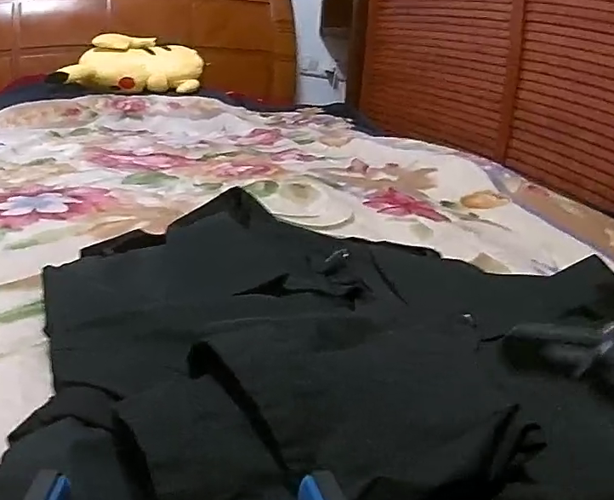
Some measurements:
Input: between the surface at (x=88, y=474) and the surface at (x=82, y=255) which is further from camera
Output: The surface at (x=82, y=255)
Input: between the surface at (x=538, y=328) and the surface at (x=499, y=276) which is further from camera
Output: The surface at (x=499, y=276)
Input: between the surface at (x=307, y=483) and the surface at (x=295, y=58) which is further from camera
Output: The surface at (x=295, y=58)
Input: 300 centimetres: is the surface at (x=133, y=98) farther than that from the camera? Yes or no?
Output: No
Input: how far is it the surface at (x=88, y=474) to the surface at (x=133, y=98)
Output: About 150.2 centimetres
Input: what is distance between the surface at (x=82, y=255) and the surface at (x=499, y=276)
Output: About 40.7 centimetres
Input: Distance between the surface at (x=307, y=483) and the surface at (x=538, y=328) please
Output: About 14.1 centimetres
